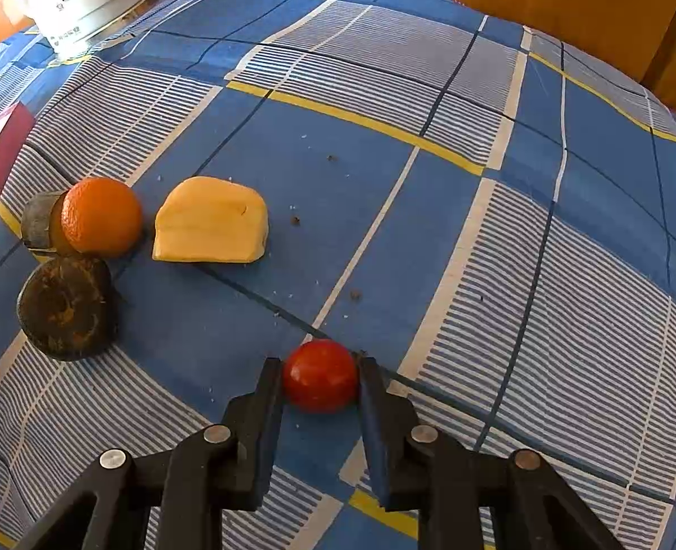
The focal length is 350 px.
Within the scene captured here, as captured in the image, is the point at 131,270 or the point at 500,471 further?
the point at 131,270

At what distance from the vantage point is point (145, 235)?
15.1cm

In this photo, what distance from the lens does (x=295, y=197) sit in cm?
15.8

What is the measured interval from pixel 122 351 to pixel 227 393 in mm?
53

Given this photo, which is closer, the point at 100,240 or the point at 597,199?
the point at 100,240

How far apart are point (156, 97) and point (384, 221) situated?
182 millimetres

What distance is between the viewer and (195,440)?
2.85 inches

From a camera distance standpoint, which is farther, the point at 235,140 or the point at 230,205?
the point at 235,140

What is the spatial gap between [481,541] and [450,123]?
187 millimetres

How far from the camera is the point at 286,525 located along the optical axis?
10.2cm

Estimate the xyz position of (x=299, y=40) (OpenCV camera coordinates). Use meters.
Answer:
(-0.026, -0.173, 0.212)

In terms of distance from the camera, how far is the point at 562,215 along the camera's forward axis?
150mm

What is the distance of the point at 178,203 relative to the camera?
0.413ft

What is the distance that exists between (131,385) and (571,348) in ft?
0.62

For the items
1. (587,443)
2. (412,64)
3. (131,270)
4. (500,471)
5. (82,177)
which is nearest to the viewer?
(500,471)

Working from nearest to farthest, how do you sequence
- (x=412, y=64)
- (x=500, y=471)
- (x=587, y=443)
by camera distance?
(x=500, y=471), (x=587, y=443), (x=412, y=64)

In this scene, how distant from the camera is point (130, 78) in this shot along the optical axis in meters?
0.20

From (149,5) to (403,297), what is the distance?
45.0 cm

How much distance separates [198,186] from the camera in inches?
5.11

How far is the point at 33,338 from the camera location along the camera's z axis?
0.344 feet

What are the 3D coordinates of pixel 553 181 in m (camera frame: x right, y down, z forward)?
(0.117, -0.050, 0.157)

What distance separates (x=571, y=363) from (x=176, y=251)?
171 millimetres

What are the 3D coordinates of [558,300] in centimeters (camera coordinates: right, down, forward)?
(9.9, 1.2, 13.3)
